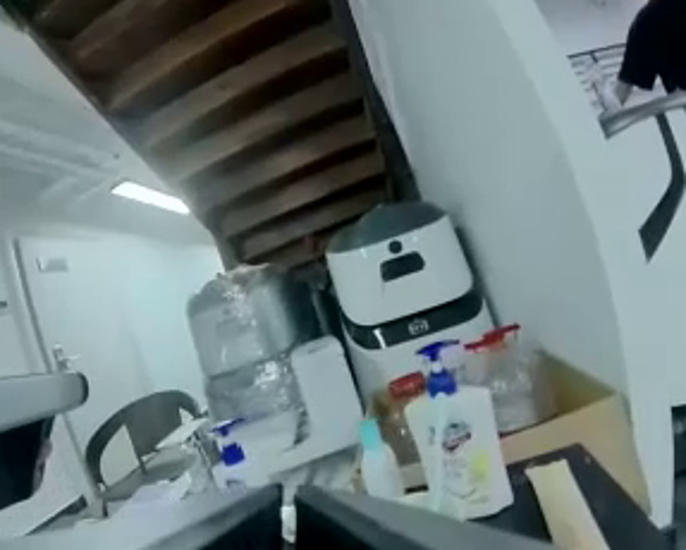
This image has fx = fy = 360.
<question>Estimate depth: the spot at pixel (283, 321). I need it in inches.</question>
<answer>60.4</answer>
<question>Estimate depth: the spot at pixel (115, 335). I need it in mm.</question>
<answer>2602</answer>
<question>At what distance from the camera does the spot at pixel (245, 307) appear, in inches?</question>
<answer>59.0</answer>
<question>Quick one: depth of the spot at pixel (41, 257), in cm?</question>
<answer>212.8</answer>
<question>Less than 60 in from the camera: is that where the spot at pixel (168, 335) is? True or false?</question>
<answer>False.</answer>
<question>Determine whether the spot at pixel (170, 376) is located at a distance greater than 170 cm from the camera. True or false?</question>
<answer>True.</answer>
